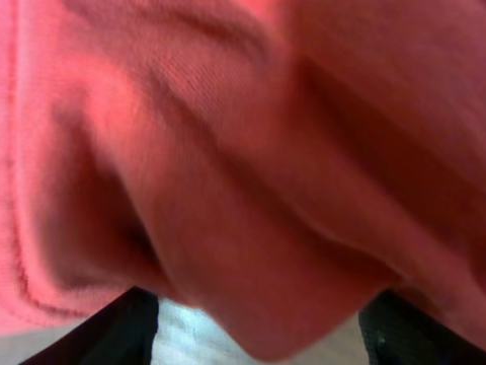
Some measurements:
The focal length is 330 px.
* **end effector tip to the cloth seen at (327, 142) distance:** 1.9 inches
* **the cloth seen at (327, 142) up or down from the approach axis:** up
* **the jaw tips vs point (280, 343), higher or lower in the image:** higher
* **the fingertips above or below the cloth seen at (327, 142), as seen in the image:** below
